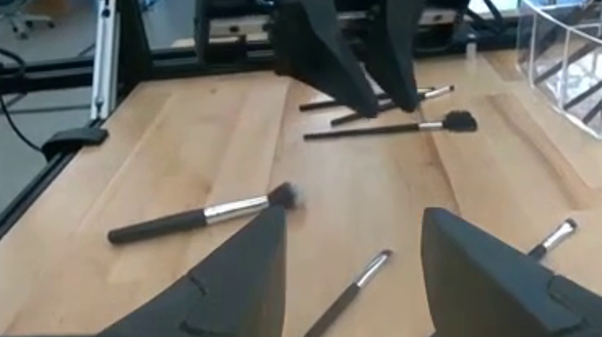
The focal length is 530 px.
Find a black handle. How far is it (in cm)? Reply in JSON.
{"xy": [189, 219], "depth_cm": 37.0}
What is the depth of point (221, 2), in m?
0.296
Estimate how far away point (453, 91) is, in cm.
53.7
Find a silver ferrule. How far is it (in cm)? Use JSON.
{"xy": [224, 211], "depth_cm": 37.7}
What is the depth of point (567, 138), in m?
0.429
